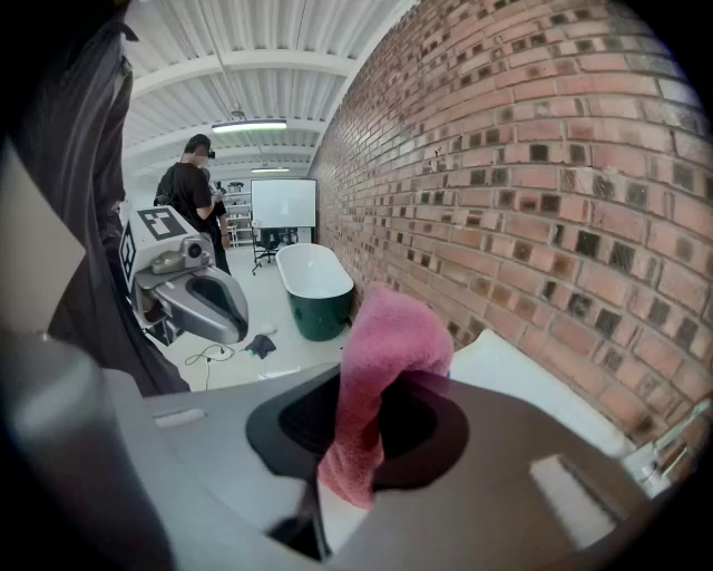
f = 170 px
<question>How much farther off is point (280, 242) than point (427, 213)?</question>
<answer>2.97 m</answer>
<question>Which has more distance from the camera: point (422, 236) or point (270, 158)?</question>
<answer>Point (270, 158)</answer>
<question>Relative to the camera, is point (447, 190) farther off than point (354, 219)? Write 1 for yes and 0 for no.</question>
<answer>0</answer>
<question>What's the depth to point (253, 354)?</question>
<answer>1.27 m</answer>
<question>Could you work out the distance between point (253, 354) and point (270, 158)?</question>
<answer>5.17 m</answer>
